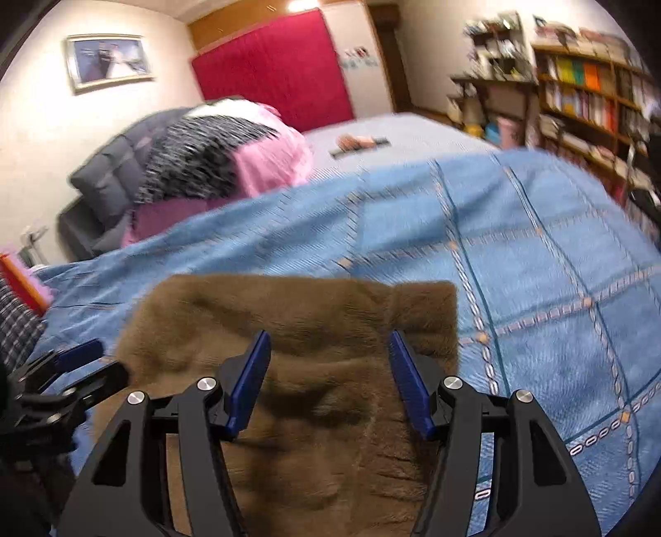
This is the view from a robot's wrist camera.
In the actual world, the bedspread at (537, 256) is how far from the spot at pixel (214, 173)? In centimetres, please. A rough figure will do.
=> 90 cm
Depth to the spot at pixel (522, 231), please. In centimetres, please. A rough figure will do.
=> 24 cm
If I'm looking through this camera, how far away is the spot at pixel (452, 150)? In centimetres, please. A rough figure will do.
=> 99 cm
